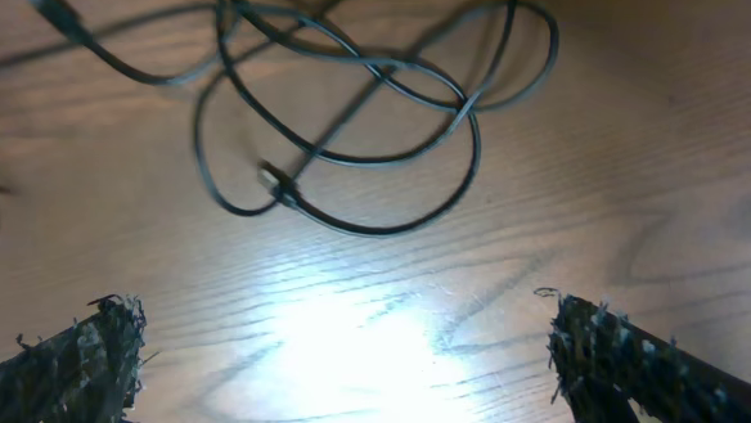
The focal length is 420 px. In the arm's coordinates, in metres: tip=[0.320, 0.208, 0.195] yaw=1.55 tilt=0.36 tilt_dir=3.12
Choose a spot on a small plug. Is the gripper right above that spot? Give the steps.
Small plug: at (49, 3)
Spot straight below the gripper: (336, 218)
Gap right in the picture ~ -0.194 m
Gap up in the picture ~ 0.147 m
Picture right, in the arm's axes = (cos(yaw), sin(yaw)) = (cos(1.55), sin(1.55)) = (0.021, 1.000)
Picture up, in the arm's axes = (-sin(yaw), cos(yaw)) = (-1.000, 0.021)
Move = gap right * picture right + gap up * picture up = -0.194 * (0.021, 1.000) + 0.147 * (-1.000, 0.021) = (-0.151, -0.191) m
Goal = tip + move = (0.320, 0.208) + (-0.151, -0.191) = (0.169, 0.017) m
Distance to move = sqrt((-0.151)**2 + (-0.191)**2) = 0.243 m
Lined up (within 0.02 m)? 0.243 >= 0.02, so no
